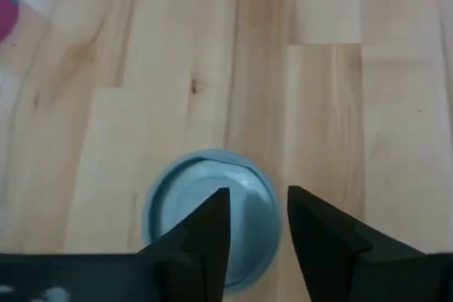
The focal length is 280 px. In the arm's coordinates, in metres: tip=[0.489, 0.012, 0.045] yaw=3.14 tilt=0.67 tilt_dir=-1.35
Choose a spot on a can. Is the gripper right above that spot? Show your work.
Can: at (252, 218)
Where the gripper would land: (261, 204)
Error right in the image: about -0.005 m
Error up in the image: about -0.006 m
Image right, in the arm's axes = (cos(yaw), sin(yaw)) = (cos(3.14), sin(3.14)) = (-1.000, 0.002)
Image up, in the arm's axes = (-sin(yaw), cos(yaw)) = (-0.002, -1.000)
Move = error right * image right + error up * image up = -0.005 * (-1.000, 0.002) + (-0.006) * (-0.002, -1.000) = (0.005, 0.006) m
Goal = tip + move = (0.489, 0.012) + (0.005, 0.006) = (0.494, 0.018) m
Length of the move = sqrt(0.005^2 + 0.006^2) = 0.008 m
Lined up (within 0.02 m)? 0.008 < 0.02, so yes
